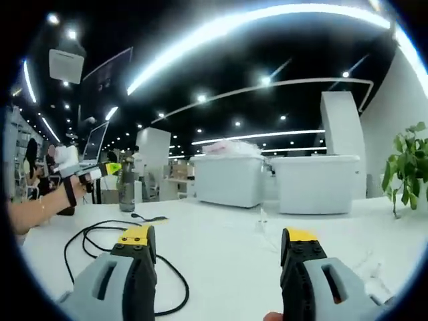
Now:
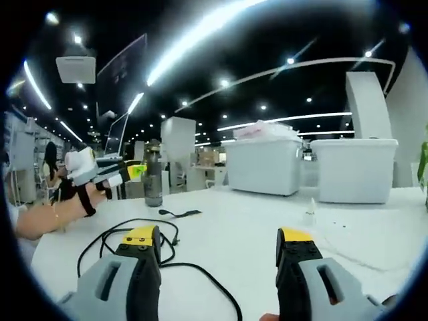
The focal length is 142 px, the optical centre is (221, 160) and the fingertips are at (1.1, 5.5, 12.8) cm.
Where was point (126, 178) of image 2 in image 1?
[105, 173]
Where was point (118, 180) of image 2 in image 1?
[98, 174]
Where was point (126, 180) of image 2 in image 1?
[104, 175]
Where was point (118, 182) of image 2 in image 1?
[98, 176]
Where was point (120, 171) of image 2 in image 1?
[100, 167]
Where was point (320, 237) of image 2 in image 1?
[268, 242]
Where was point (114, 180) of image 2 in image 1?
[95, 174]
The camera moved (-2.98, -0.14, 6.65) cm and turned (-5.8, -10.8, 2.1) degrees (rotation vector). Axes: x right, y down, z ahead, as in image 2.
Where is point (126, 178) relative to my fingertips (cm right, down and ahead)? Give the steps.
In image 1: (105, 173)
Lens distortion: too large to triangulate
Depth by eye ≈ 25.7 cm
Right of the camera ≈ -20.6 cm
Down from the camera ≈ 3.8 cm
Offset = (right, down, depth) - fingertips = (-20.6, 3.8, 25.7) - (1.1, 5.5, 12.8) = (-21.7, -1.7, 12.9) cm
Between the fingers? no
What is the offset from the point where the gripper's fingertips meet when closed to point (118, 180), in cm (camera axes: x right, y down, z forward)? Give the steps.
In image 1: (98, 174)
Lens distortion: too large to triangulate
Depth by eye ≈ 24.1 cm
Right of the camera ≈ -22.0 cm
Down from the camera ≈ 4.2 cm
Offset = (right, down, depth) - fingertips = (-22.0, 4.2, 24.1) - (1.1, 5.5, 12.8) = (-23.1, -1.3, 11.3) cm
Between the fingers? no
